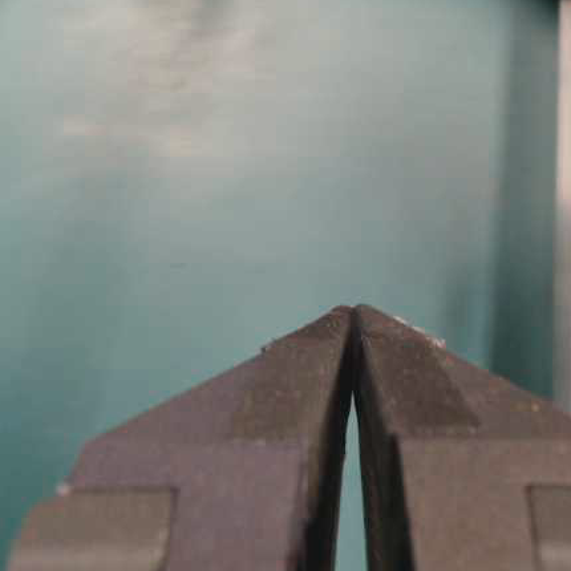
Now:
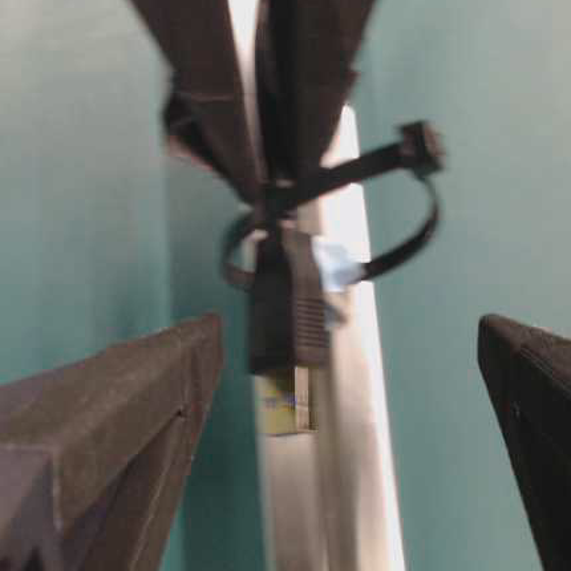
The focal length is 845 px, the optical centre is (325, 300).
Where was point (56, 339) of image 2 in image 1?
[399, 305]
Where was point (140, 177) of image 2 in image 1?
[472, 201]
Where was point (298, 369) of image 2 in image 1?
out of view
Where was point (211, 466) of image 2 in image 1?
hidden
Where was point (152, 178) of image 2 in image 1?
[481, 204]
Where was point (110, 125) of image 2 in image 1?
[453, 162]
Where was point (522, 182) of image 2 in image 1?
out of view
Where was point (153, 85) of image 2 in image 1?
[486, 140]
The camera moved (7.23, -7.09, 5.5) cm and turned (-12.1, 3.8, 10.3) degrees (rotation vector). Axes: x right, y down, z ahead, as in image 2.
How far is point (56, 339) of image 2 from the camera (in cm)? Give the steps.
In image 1: (399, 305)
Lens distortion: small
With the camera's turn undone = (399, 305) rotated by (12.1, -3.8, -10.3) degrees = (327, 117)
Parallax in x = 327 − 56 = 271 px
Pixels from centre = 327 − 325 = 2 px
Depth = (focal length × move right − pixels from centre × move ahead) / parallax = (845 × 7.23 − 2 × 5.5) / 271 = (6109.35 − 11) / 271 = 6098.35 / 271 = 22.5 cm
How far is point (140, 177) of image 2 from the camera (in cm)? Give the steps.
In image 1: (472, 201)
Lens distortion: small
With the camera's turn undone = (472, 201) rotated by (12.1, -3.8, -10.3) degrees = (384, -6)
Parallax in x = 384 − 140 = 244 px
Pixels from centre = 384 − 325 = 59 px
Depth = (focal length × move right − pixels from centre × move ahead) / parallax = (845 × 7.23 − 59 × 5.5) / 244 = (6109.35 − 324.5) / 244 = 5784.85 / 244 = 23.7 cm
